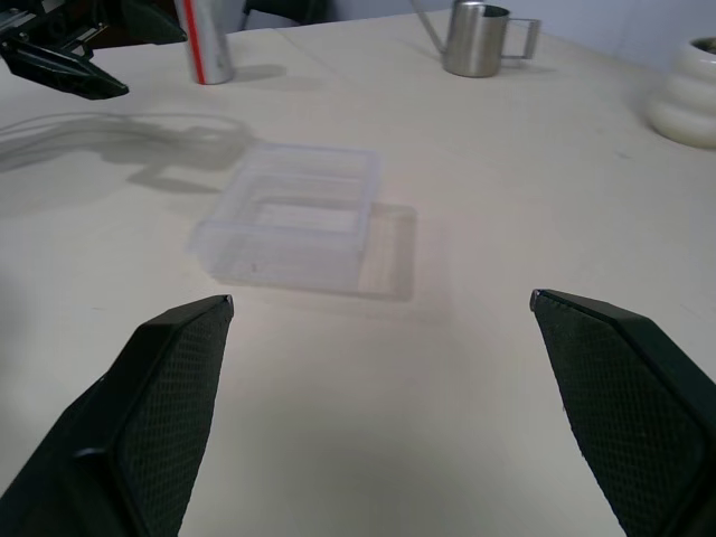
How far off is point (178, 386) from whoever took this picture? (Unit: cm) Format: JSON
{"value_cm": 7}

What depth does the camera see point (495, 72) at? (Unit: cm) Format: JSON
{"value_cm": 59}

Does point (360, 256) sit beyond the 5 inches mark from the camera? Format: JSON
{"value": true}

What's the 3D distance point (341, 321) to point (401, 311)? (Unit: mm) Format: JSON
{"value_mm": 38}

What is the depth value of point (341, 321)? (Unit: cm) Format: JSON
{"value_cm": 27}

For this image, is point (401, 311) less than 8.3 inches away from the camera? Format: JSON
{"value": false}

